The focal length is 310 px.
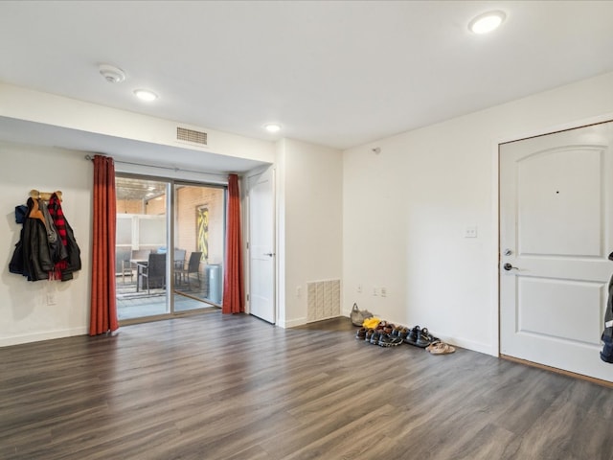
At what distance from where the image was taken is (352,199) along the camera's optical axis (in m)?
4.78

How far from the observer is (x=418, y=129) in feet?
12.9

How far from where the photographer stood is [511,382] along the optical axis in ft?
8.70

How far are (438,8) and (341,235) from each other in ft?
11.1

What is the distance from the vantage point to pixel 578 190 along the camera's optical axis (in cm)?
276

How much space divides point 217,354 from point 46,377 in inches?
57.3

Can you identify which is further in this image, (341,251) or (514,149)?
(341,251)

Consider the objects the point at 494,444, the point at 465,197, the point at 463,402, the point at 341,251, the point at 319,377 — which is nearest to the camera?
the point at 494,444

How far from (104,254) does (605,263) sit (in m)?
5.22

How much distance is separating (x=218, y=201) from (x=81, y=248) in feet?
6.73

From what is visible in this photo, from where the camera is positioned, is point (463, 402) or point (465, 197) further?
point (465, 197)

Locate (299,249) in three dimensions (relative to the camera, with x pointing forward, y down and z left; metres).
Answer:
(4.44, 0.28, 0.10)

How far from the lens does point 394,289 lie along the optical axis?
13.7 ft

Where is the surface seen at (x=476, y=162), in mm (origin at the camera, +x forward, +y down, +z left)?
(3387, -726, -1828)

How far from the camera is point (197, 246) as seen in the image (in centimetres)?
526

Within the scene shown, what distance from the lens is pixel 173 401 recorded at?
2.37 meters

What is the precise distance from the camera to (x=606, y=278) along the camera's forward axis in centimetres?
261

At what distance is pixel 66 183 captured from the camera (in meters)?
3.90

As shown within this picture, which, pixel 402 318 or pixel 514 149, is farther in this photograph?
pixel 402 318

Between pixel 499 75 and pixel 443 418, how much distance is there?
2712mm

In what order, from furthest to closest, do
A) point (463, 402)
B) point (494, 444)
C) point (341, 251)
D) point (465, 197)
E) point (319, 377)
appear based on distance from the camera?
point (341, 251) > point (465, 197) > point (319, 377) > point (463, 402) > point (494, 444)

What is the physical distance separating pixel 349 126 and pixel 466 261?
2079 millimetres

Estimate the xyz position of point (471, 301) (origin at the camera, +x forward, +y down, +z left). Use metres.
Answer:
(3.42, 0.77, -1.79)
